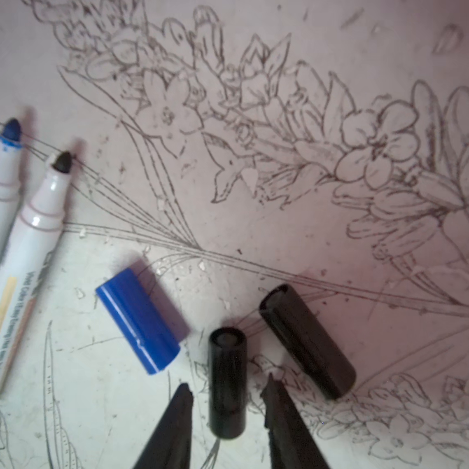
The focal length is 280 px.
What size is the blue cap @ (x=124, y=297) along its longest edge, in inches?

1.3 inches

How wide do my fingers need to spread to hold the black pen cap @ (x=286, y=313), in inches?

0.5 inches

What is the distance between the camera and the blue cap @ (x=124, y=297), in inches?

3.7 inches

